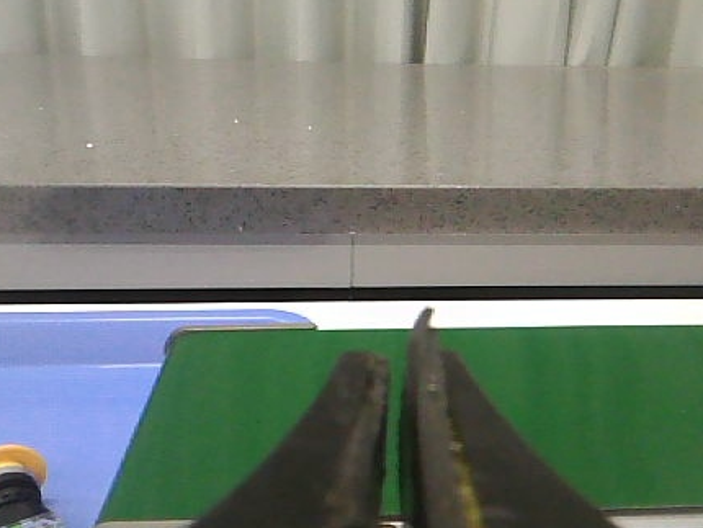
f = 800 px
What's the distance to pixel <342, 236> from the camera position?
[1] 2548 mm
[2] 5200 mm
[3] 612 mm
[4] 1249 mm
[3]
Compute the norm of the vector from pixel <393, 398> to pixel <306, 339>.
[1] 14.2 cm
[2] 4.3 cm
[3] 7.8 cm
[3]
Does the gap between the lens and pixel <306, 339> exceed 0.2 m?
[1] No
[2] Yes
[2]
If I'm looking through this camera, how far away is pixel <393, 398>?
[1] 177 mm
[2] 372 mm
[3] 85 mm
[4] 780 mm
[2]
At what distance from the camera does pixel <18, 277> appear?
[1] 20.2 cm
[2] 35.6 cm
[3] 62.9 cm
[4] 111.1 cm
[3]
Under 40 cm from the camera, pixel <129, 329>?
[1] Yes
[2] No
[2]
